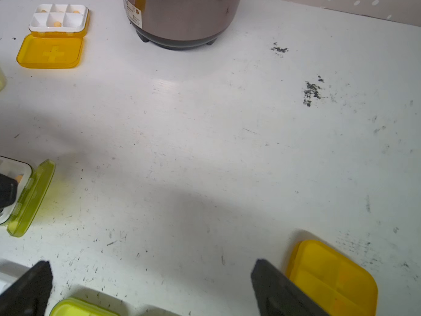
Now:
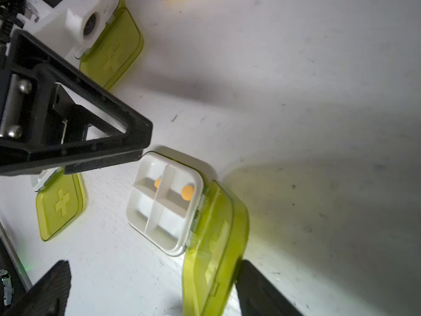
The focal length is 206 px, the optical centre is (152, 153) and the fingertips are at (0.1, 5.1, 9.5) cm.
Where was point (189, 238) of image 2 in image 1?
[15, 207]
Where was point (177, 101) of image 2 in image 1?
[20, 126]
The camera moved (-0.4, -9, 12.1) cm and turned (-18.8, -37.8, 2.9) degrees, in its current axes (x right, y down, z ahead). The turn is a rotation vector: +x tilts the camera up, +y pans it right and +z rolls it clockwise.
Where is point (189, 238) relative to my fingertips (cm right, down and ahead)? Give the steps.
Match in image 1: (15, 207)
Lens distortion: small
Without the rotation = (15, 207) rotated by (18.8, 37.8, -2.9) degrees = (170, 135)
Shift in y = 135 - 238 = -103 px
Pixels from centre = 135 - 153 = -18 px
Depth = (focal length * move down - pixels from centre * move ahead) / shift = (206 * (-9) - (-18) * 12.1) / (-103) = (-1854 - (-217.8)) / (-103) = -1636.2 / (-103) = 15.9 cm
Right of the camera: about 2.8 cm
Down from the camera: about 6.1 cm
Offset = (right, down, depth) - fingertips = (2.8, 6.1, 15.9) - (0.1, 5.1, 9.5) = (2.7, 1.0, 6.4) cm
Between the fingers? no
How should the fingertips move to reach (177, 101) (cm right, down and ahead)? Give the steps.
Match in image 1: (20, 126)
Lens distortion: small
Without the rotation = (20, 126) rotated by (18.8, 37.8, -2.9) degrees = (165, 63)
Shift in y = 63 - 101 = -38 px
Pixels from centre = 63 - 153 = -90 px
Depth = (focal length * move down - pixels from centre * move ahead) / shift = (206 * (-9) - (-90) * 12.1) / (-38) = (-1854 - (-1089)) / (-38) = -765 / (-38) = 20.1 cm
Right of the camera: about 2.4 cm
Down from the camera: about -4.8 cm
Offset = (right, down, depth) - fingertips = (2.4, -4.8, 20.1) - (0.1, 5.1, 9.5) = (2.3, -9.9, 10.6) cm
Between the fingers? no
